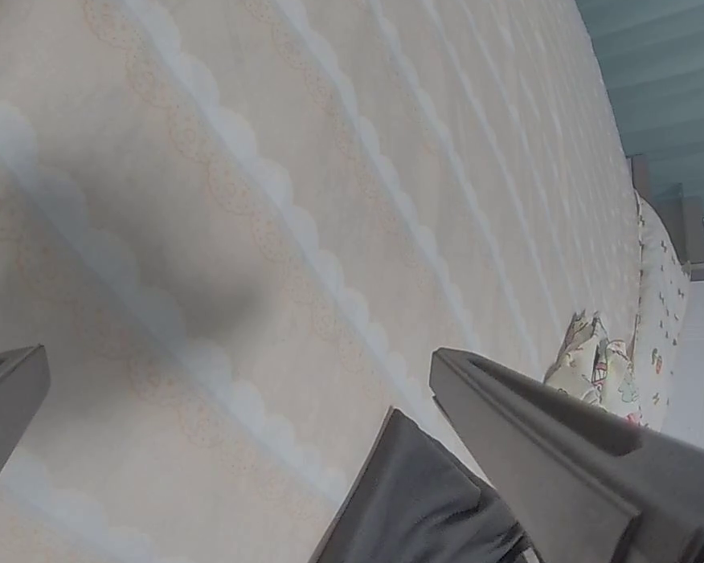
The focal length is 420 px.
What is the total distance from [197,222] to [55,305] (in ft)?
0.206

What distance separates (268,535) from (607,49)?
1.723 metres

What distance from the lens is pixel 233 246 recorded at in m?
0.171

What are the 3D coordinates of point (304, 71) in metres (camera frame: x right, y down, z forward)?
(-0.020, -0.106, 0.194)

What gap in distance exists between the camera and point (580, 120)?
71.8 cm

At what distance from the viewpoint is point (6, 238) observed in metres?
0.103

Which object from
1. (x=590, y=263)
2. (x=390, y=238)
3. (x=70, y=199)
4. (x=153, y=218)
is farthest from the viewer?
(x=590, y=263)

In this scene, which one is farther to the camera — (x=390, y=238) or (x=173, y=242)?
(x=390, y=238)

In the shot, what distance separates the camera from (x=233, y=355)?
17.6 centimetres

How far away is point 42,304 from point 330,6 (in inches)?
8.36

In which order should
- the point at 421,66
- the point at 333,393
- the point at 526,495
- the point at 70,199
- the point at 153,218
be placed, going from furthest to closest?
the point at 421,66 → the point at 333,393 → the point at 153,218 → the point at 70,199 → the point at 526,495

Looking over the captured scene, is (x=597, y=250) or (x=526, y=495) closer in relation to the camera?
(x=526, y=495)

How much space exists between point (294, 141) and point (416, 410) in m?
0.194

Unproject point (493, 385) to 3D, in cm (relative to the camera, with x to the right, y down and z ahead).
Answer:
(2.8, 2.1, 8.7)

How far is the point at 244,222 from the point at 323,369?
0.088 meters

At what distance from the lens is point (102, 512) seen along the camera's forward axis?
0.137 m

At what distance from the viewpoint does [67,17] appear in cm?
10.4

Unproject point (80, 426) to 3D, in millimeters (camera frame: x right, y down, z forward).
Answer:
(-90, 57, 129)

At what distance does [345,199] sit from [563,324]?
18.44 inches

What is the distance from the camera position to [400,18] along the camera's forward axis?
261mm

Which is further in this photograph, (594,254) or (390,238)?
(594,254)

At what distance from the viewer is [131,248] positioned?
0.137m

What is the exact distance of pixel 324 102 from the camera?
20.6 centimetres
